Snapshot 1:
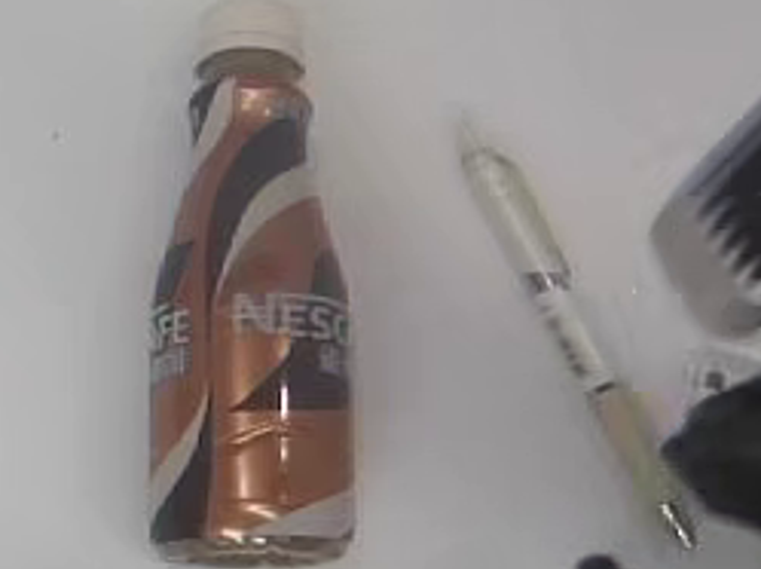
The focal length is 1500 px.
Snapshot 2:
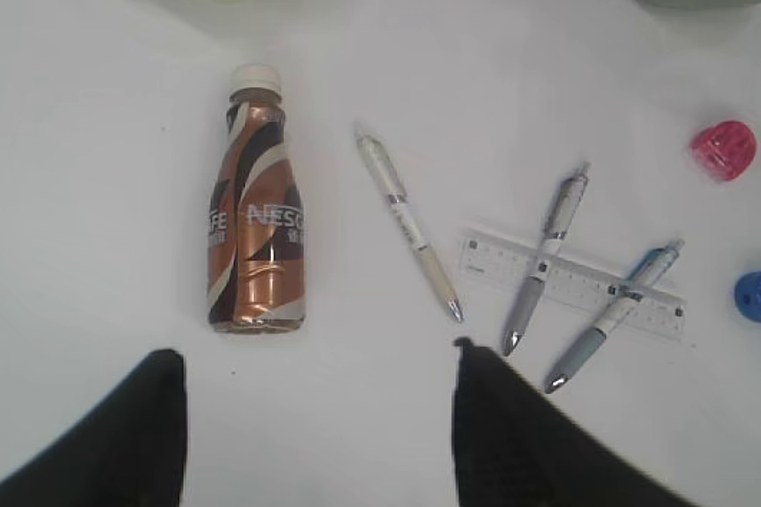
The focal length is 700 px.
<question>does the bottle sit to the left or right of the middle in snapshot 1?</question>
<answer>left</answer>
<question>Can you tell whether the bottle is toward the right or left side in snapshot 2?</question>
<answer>left</answer>
